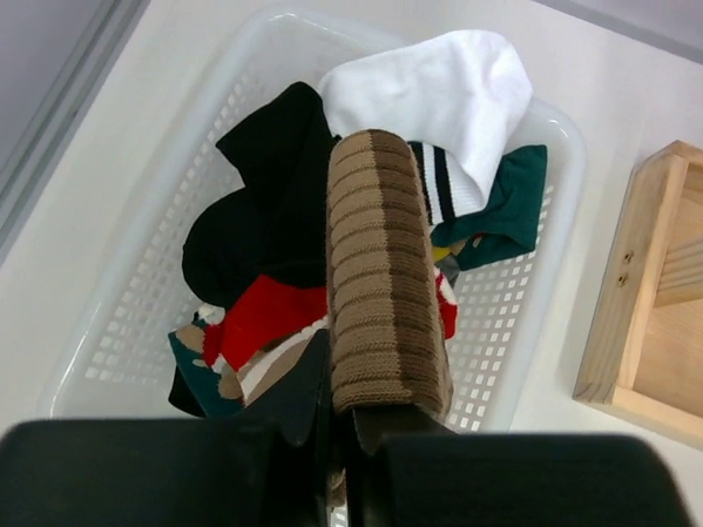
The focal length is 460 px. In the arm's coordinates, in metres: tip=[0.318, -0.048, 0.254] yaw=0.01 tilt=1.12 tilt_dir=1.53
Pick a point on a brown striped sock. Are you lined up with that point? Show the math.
Brown striped sock: pixel (386, 333)
Where the gripper would land if lowered straight down: (336, 341)
Gap right in the picture ≈ 0.005 m
Gap up in the picture ≈ -0.005 m
Picture right, in the arm's axes = (cos(yaw), sin(yaw)) = (cos(0.01), sin(0.01)) = (1.000, 0.010)
Picture up, in the arm's axes = (-sin(yaw), cos(yaw)) = (-0.010, 1.000)
Move = gap right × picture right + gap up × picture up = 0.005 × (1.000, 0.010) + (-0.005) × (-0.010, 1.000) = (0.005, -0.005) m
Target = tip + move = (0.318, -0.048) + (0.005, -0.005) = (0.323, -0.053) m
Length of the move = √(0.005² + (-0.005)²) = 0.007 m
Lined up (within 0.02 m)? 0.007 < 0.02, so yes
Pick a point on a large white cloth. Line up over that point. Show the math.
Large white cloth: pixel (453, 90)
Where the gripper would land if lowered straight down: (336, 341)
Gap right in the picture ≈ 0.094 m
Gap up in the picture ≈ 0.191 m
Picture right, in the arm's axes = (cos(yaw), sin(yaw)) = (cos(0.01), sin(0.01)) = (1.000, 0.010)
Picture up, in the arm's axes = (-sin(yaw), cos(yaw)) = (-0.010, 1.000)
Move = gap right × picture right + gap up × picture up = 0.094 × (1.000, 0.010) + 0.191 × (-0.010, 1.000) = (0.092, 0.192) m
Target = tip + move = (0.318, -0.048) + (0.092, 0.192) = (0.410, 0.144) m
Length of the move = √(0.092² + 0.192²) = 0.213 m
Lined up before the move (within 0.02 m)? 0.213 ≥ 0.02, so no
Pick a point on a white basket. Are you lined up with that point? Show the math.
White basket: pixel (114, 372)
Where the gripper would land if lowered straight down: (336, 341)
Gap right in the picture ≈ -0.132 m
Gap up in the picture ≈ -0.003 m
Picture right, in the arm's axes = (cos(yaw), sin(yaw)) = (cos(0.01), sin(0.01)) = (1.000, 0.010)
Picture up, in the arm's axes = (-sin(yaw), cos(yaw)) = (-0.010, 1.000)
Move = gap right × picture right + gap up × picture up = -0.132 × (1.000, 0.010) + (-0.003) × (-0.010, 1.000) = (-0.132, -0.004) m
Target = tip + move = (0.318, -0.048) + (-0.132, -0.004) = (0.186, -0.052) m
Length of the move = √((-0.132)² + (-0.004)²) = 0.132 m
Lined up (within 0.02 m)? 0.132 ≥ 0.02, so no
